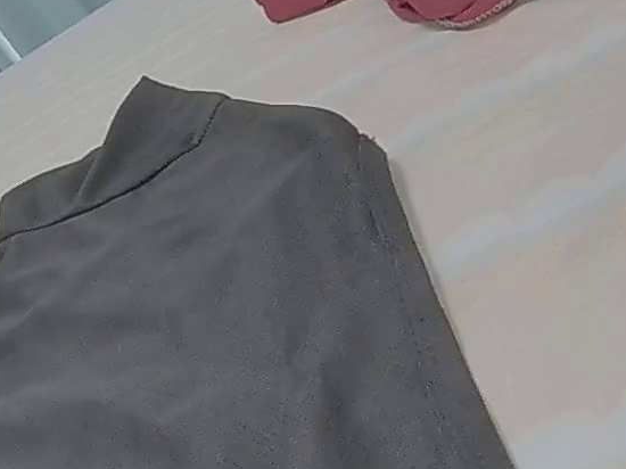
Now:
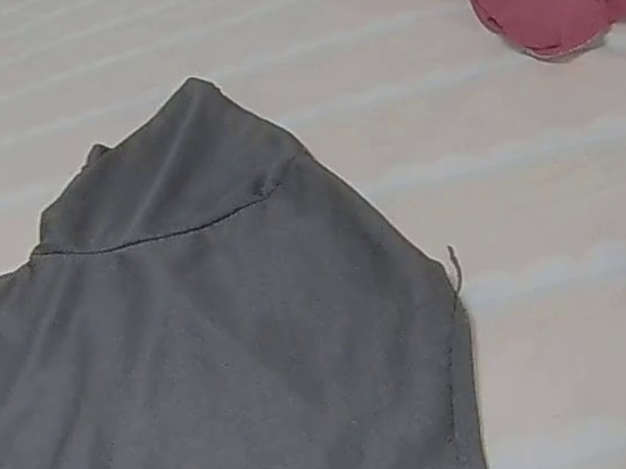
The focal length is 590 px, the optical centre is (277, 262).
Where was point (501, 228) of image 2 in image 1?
[413, 200]
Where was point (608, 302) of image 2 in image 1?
[562, 252]
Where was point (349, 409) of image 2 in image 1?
[198, 452]
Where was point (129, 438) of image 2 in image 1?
out of view
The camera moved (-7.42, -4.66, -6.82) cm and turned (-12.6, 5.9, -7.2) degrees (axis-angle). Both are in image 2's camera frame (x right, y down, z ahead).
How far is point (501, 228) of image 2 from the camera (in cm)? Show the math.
Same point in image 1: (413, 200)
Lens distortion: too large to triangulate
Depth by eye ≈ 27.3 cm
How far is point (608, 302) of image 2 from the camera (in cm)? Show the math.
Same point in image 1: (562, 252)
Lens distortion: too large to triangulate
Depth by eye ≈ 23.3 cm
